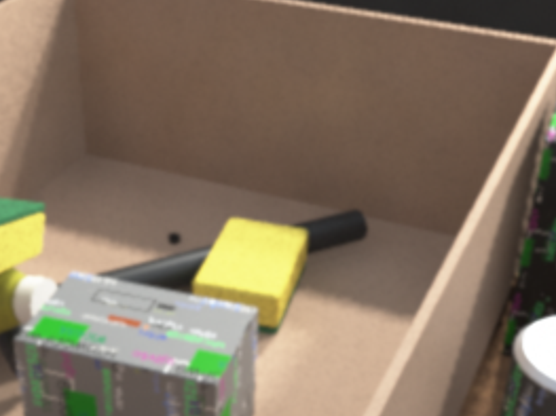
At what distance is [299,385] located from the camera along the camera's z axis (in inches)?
26.08

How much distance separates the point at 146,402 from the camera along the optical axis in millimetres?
554

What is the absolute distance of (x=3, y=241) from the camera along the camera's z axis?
0.60m

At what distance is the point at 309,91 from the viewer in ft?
2.71

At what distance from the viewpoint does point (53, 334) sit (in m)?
0.56

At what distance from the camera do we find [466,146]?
2.609 feet

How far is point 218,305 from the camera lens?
59.6 centimetres
